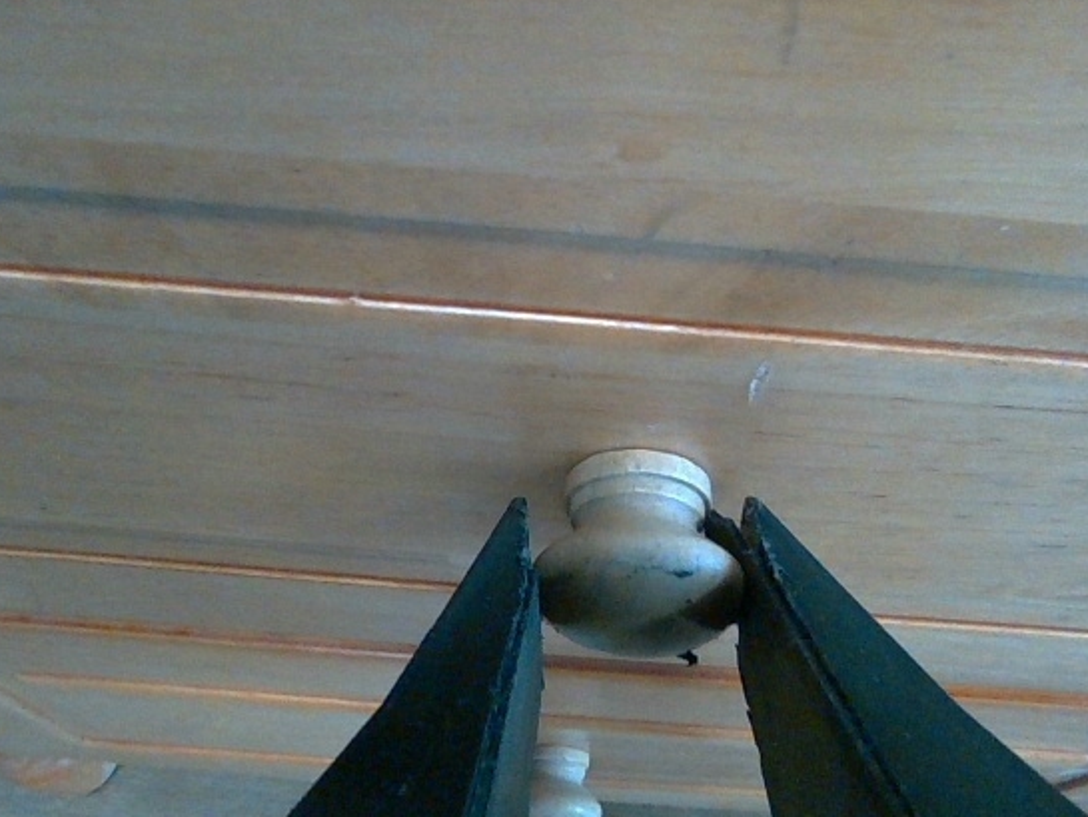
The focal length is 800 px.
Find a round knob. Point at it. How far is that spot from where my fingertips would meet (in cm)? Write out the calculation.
Where the fingertips would meet: pixel (613, 525), depth: about 10.0 cm
Round knob: pixel (635, 586), depth: about 8.3 cm
Ahead = object depth - fingertip depth = 8.3 - 10.0 = -1.7 cm
Right of the fingertips: about 0.1 cm
Down from the fingertips: about 0.3 cm
Distance = sqrt(ahead^2 + right^2 + down^2) = sqrt((-1.7)^2 + 0.1^2 + 0.3^2) = 1.7 cm
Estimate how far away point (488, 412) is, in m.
0.089
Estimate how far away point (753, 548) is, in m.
0.086
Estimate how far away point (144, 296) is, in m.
0.076
